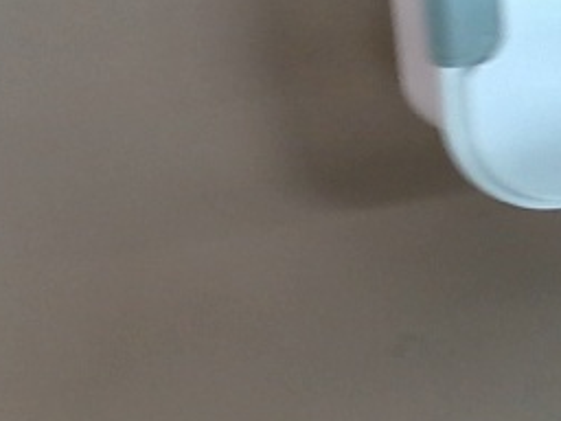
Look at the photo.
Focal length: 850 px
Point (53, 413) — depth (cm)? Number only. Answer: 59.7
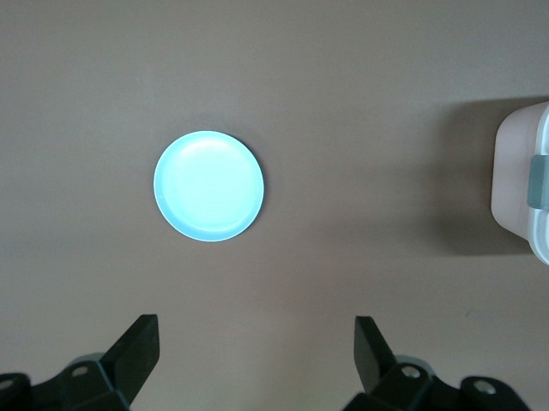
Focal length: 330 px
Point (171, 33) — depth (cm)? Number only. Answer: 51.9
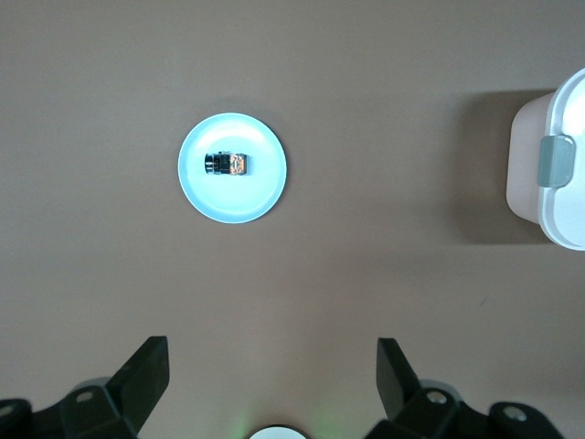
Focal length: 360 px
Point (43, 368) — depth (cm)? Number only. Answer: 70.8
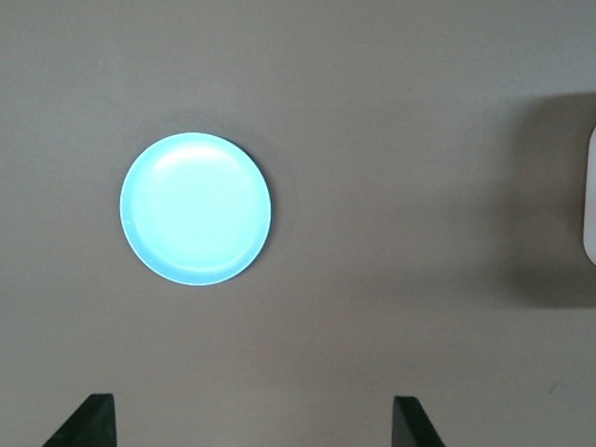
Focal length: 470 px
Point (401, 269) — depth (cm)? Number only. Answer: 58.5
